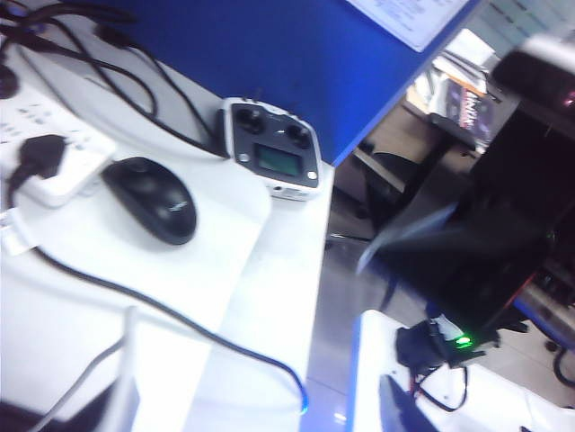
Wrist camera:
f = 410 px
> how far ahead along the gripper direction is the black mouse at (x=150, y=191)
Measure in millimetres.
301 mm
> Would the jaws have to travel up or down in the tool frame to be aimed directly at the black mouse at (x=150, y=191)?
down
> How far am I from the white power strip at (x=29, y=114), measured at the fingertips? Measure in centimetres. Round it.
40 cm
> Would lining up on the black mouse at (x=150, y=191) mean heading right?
nope
